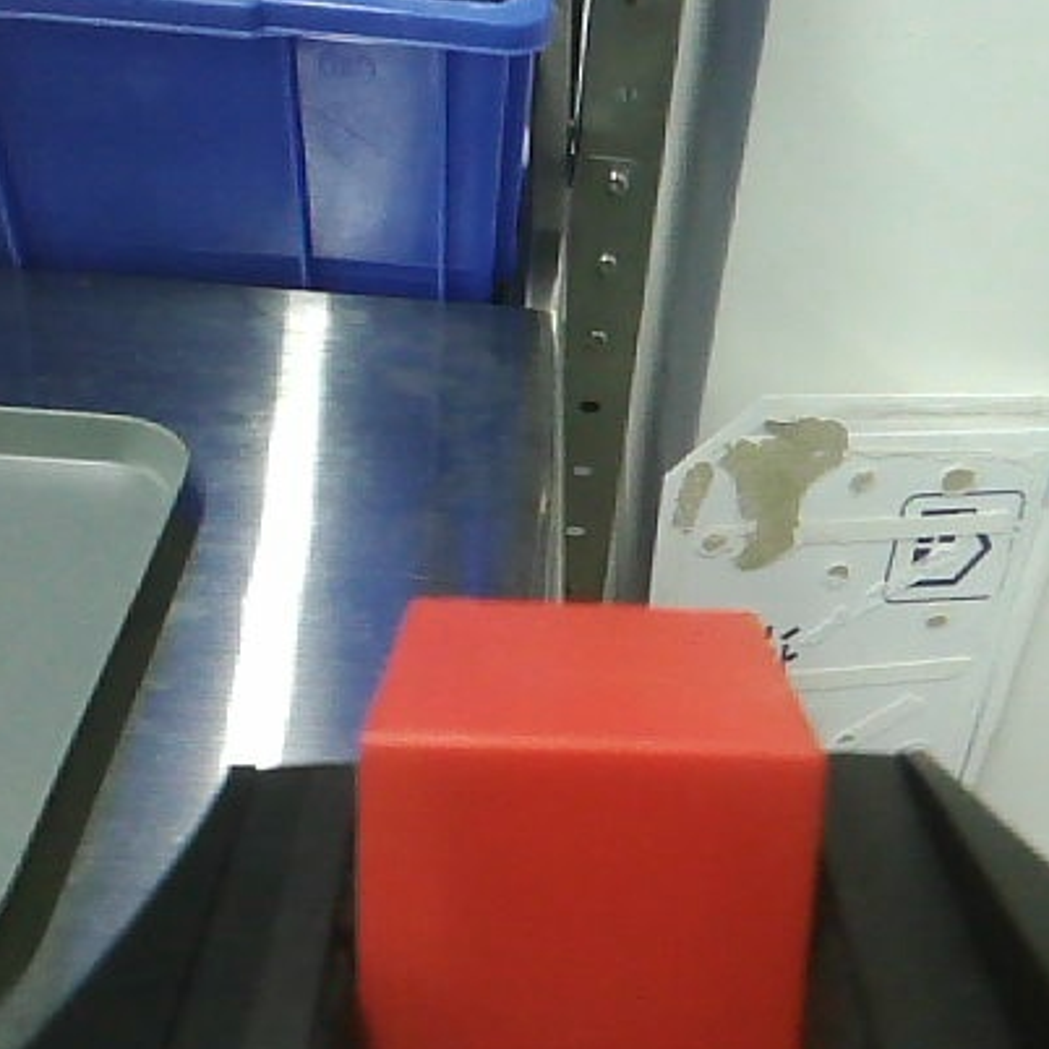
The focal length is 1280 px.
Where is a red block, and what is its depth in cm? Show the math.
Pixel: (593, 776)
Endpoints: (357, 870), (814, 886)
Span in the image = sqrt((814 - 357)^2 + (886 - 870)^2) = 457 px
Physical span: about 3.2 cm
Distance = focal length * physical span / span in the image = 1280 * 3.2 / 457 = 9.0 cm
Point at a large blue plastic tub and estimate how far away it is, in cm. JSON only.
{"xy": [280, 97], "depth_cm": 53.6}
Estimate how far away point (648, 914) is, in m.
0.090
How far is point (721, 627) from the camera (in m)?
0.118
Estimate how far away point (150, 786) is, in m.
0.350
